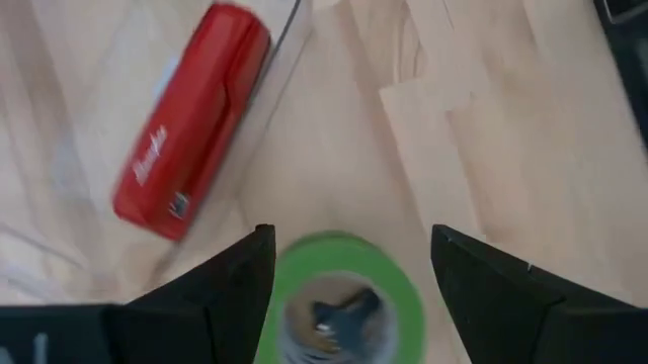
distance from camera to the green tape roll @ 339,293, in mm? Somewhere near 268 millimetres.
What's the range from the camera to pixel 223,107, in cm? Maybe 23.3 centimetres.
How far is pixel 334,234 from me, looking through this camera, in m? 0.269 metres.
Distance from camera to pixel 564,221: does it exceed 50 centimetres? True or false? false
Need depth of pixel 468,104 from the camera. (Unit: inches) Roughly 10.7 inches from the viewpoint.
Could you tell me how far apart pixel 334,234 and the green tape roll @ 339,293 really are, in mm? The distance is about 49 millimetres.
